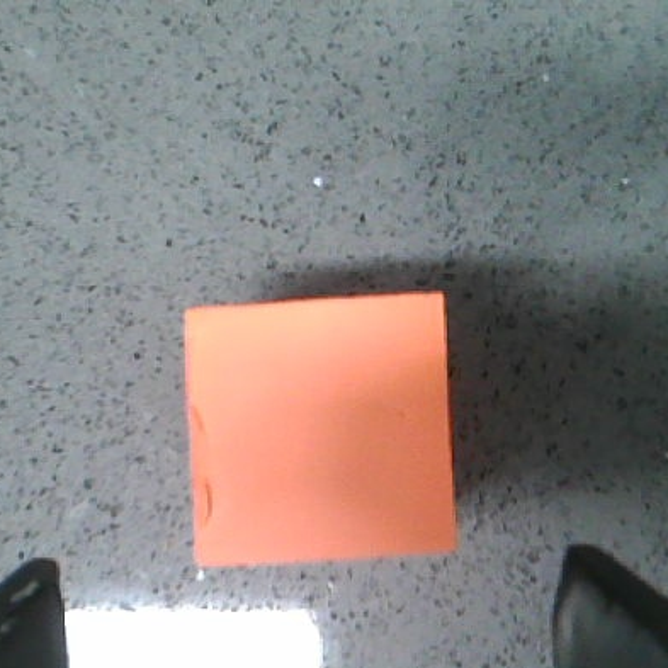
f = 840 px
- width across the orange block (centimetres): 6
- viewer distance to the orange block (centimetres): 19
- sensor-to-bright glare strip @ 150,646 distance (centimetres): 25
